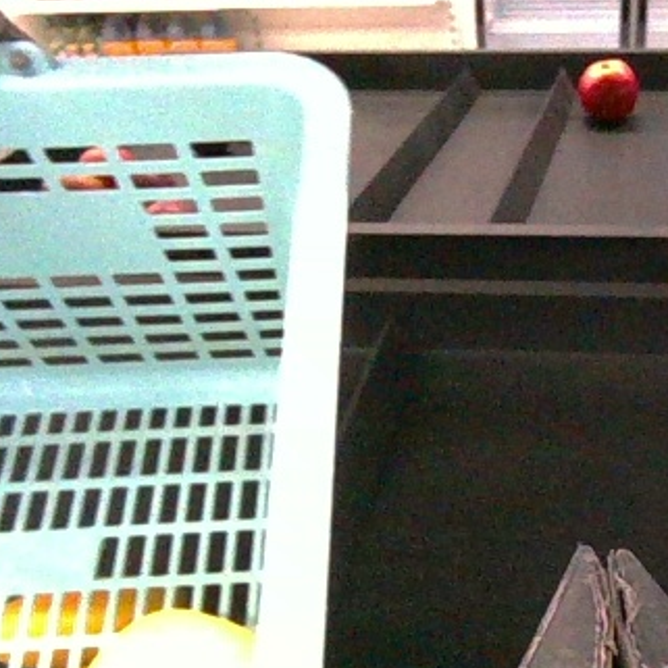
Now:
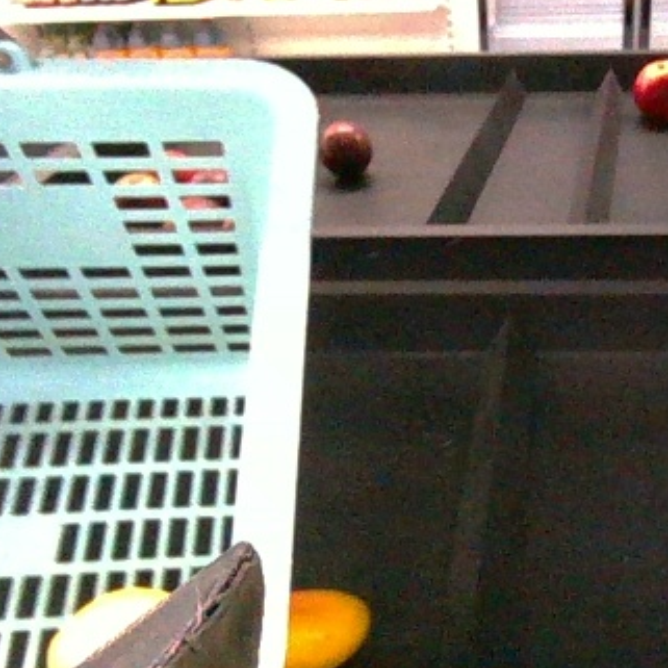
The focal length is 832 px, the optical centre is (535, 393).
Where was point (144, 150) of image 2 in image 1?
[172, 152]
